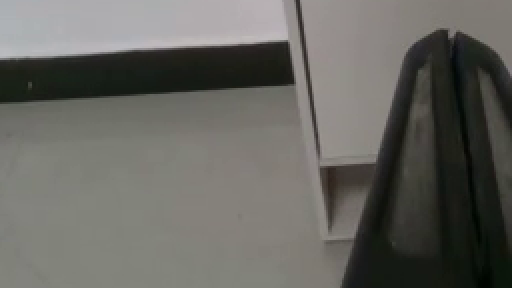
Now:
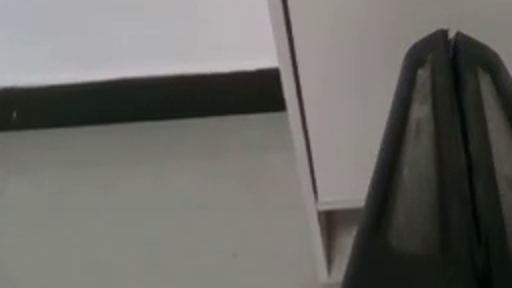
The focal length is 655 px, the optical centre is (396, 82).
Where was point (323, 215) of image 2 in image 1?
[324, 171]
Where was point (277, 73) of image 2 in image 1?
[285, 45]
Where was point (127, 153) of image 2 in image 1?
[136, 122]
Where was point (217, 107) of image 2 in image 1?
[222, 79]
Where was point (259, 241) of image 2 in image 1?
[263, 203]
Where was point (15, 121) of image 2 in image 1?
[28, 91]
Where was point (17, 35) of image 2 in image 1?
[32, 6]
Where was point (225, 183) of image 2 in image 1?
[230, 149]
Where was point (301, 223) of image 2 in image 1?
[303, 186]
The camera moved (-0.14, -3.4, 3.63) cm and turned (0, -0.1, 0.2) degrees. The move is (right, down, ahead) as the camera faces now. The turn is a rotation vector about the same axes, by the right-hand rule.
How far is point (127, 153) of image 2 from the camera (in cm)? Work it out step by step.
Same point in image 1: (136, 122)
Lens distortion: small
Without the rotation = (136, 122) rotated by (0, 0.1, -0.2) degrees = (137, 123)
Shift in y = 123 - 153 = -30 px
Pixels from centre = 123 - 82 = 41 px
Depth = (focal length * move down - pixels from centre * move ahead) / shift = (655 * (-3.4) - 41 * 3.63) / (-30) = (-2227 - 148.83) / (-30) = -2375.83 / (-30) = 79.2 cm
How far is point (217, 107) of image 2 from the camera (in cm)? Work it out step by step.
Same point in image 1: (222, 79)
Lens distortion: small
Without the rotation = (222, 79) rotated by (0, 0.1, -0.2) degrees = (223, 80)
Shift in y = 80 - 107 = -27 px
Pixels from centre = 80 - 82 = -2 px
Depth = (focal length * move down - pixels from centre * move ahead) / shift = (655 * (-3.4) - (-2) * 3.63) / (-27) = (-2227 - (-7.26)) / (-27) = -2219.74 / (-27) = 82.2 cm
